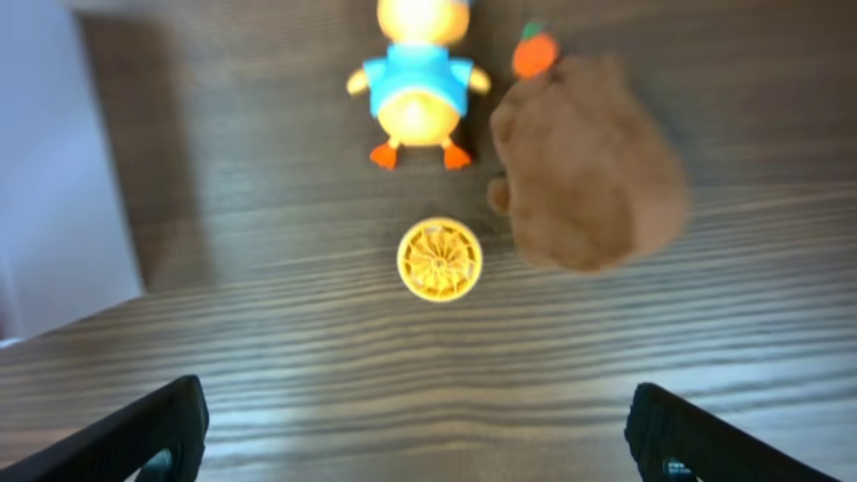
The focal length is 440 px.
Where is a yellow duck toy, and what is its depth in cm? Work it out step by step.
Location: (418, 81)
Edges: (347, 85), (489, 85)
Apparent size = 489 - 347 = 142 px
Physical size ≈ 8.1 cm
Distance from the camera = focal length * physical size / apparent size = 440 * 8.1 / 142 = 25.1 cm
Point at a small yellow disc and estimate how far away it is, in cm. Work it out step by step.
Location: (438, 247)
Edges: (398, 260), (482, 260)
Apparent size = 482 - 398 = 84 px
Physical size ≈ 5.1 cm
Distance from the camera = focal length * physical size / apparent size = 440 * 5.1 / 84 = 26.7 cm
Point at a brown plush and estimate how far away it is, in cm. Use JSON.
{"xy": [591, 194], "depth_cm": 20.1}
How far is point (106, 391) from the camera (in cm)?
31.1
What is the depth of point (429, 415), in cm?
30.1
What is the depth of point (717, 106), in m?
0.266
